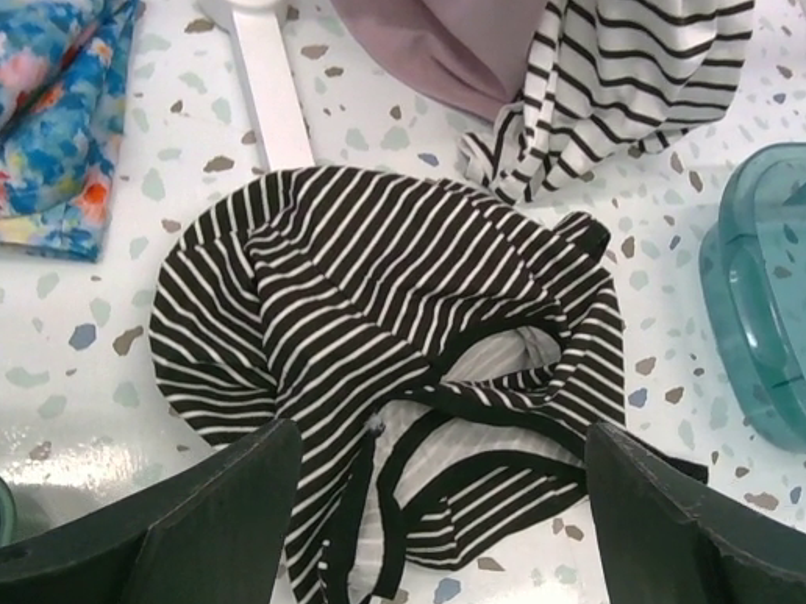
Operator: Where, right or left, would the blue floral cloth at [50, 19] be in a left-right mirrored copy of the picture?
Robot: right
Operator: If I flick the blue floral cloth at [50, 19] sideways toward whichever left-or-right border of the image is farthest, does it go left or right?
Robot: right
